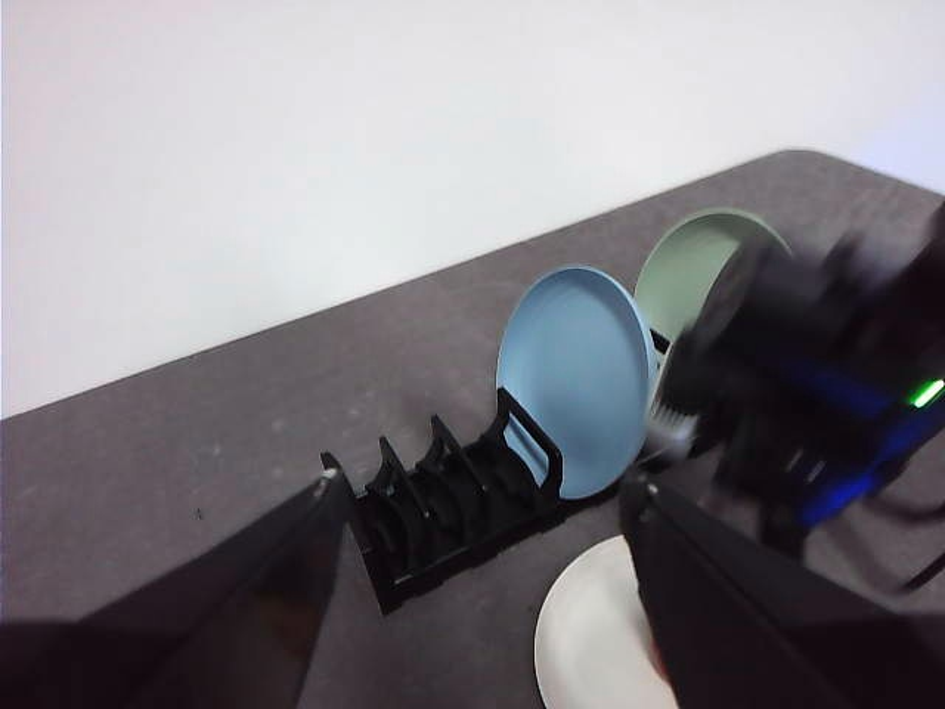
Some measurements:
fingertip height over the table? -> 37.8 centimeters
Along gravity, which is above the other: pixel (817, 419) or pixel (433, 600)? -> pixel (817, 419)
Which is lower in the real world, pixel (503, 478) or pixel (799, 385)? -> pixel (503, 478)
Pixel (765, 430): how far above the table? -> 23.4 centimeters
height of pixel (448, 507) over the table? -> 1.9 centimeters
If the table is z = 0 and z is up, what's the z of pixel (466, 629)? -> 0.0 centimeters
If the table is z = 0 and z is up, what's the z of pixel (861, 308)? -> 30.3 centimeters
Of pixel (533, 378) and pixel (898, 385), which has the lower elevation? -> pixel (533, 378)
